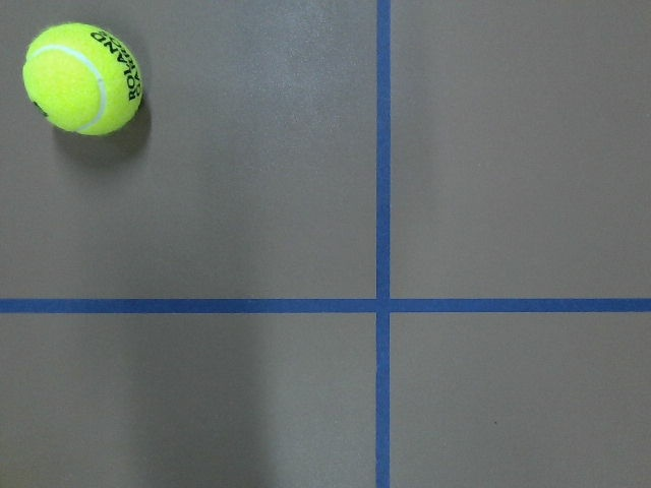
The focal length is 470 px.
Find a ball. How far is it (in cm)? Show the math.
Location: (82, 78)
Edge pixels: (44, 114), (123, 43)
Span in pixels = sqrt((123 - 44)**2 + (114 - 43)**2) = 106 px
Real span ~ 6.6 cm
Depth = focal length * real span / span in pixels = 470 * 6.6 / 106 = 29.3 cm
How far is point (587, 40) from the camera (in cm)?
35.7
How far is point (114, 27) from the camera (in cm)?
33.9
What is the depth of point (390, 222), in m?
0.344
